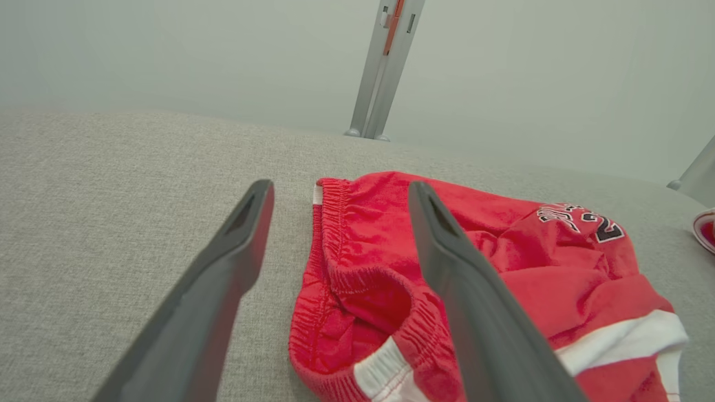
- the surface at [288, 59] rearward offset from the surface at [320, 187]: 37 cm
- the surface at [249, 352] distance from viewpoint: 18 cm
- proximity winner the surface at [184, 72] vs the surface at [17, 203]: the surface at [17, 203]
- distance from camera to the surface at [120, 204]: 24 cm
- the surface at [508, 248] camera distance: 25 cm
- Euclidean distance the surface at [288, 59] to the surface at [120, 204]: 50 cm
